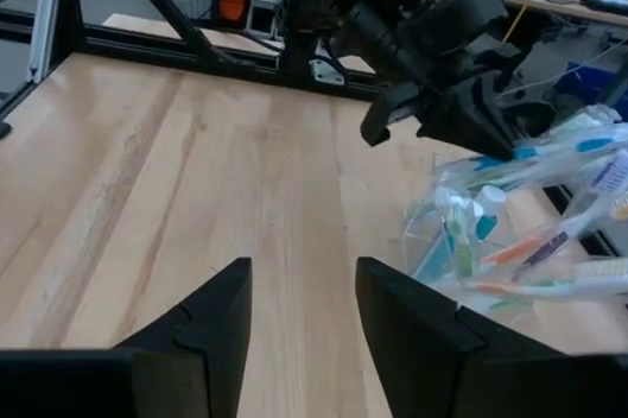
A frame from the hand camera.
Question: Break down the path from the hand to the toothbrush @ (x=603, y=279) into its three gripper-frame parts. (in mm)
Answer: 169 millimetres right, then 52 millimetres down, then 81 millimetres forward.

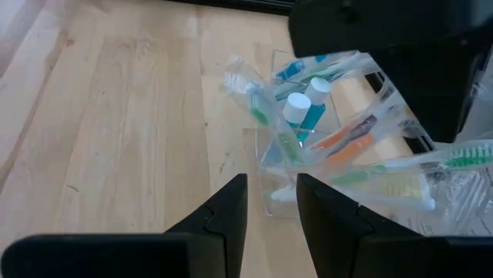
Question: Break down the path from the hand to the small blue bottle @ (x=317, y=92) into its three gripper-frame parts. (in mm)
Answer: 59 millimetres right, then 13 millimetres up, then 155 millimetres forward.

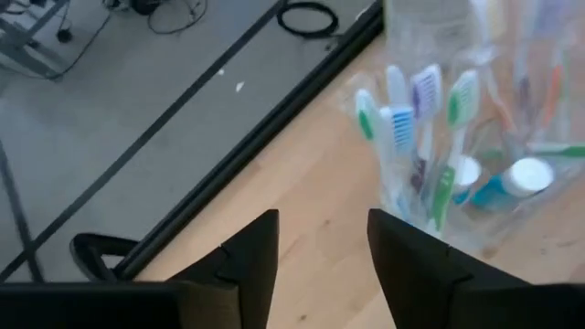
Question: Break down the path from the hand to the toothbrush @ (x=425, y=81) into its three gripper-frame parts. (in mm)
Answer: 59 millimetres right, then 45 millimetres up, then 66 millimetres forward.

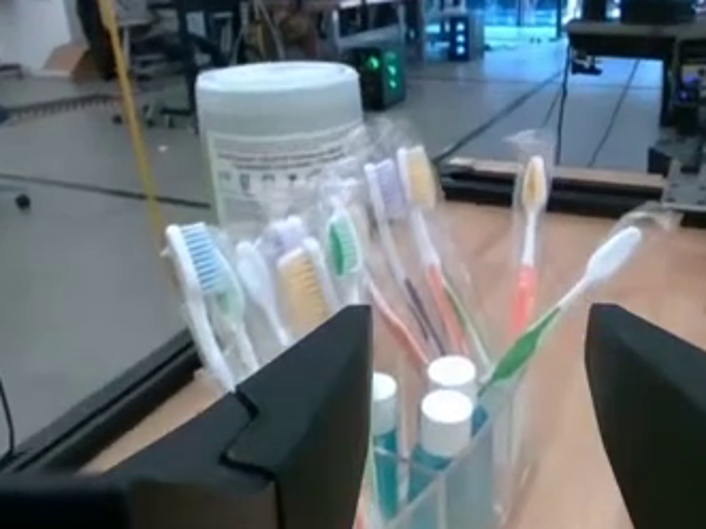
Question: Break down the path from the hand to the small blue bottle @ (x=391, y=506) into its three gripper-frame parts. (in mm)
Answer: 20 millimetres left, then 168 millimetres down, then 140 millimetres forward.

